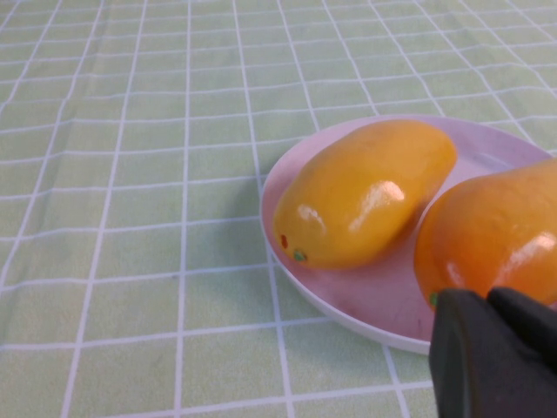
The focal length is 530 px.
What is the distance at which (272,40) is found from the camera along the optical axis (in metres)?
0.498

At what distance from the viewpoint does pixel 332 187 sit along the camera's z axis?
0.823ft

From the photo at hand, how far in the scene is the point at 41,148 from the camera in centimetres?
37.5

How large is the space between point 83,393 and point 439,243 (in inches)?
6.65

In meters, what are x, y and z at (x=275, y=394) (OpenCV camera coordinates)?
(0.000, 0.076, 0.232)

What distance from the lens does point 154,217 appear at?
319 millimetres

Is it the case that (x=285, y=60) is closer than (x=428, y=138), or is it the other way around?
(x=428, y=138)

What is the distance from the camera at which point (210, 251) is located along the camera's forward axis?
0.297 meters

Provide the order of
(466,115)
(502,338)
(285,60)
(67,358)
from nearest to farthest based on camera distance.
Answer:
(502,338) < (67,358) < (466,115) < (285,60)

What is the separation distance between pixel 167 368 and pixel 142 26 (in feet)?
1.292

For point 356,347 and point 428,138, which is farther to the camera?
point 428,138

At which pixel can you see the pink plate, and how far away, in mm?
[347, 305], 264 mm

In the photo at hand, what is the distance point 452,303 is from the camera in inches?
4.06

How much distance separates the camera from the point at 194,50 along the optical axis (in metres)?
0.487

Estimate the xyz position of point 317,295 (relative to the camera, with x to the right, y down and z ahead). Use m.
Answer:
(0.020, 0.035, 0.248)

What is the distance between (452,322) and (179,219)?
23.9cm

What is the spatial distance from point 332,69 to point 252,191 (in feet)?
0.574

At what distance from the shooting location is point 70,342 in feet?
0.833
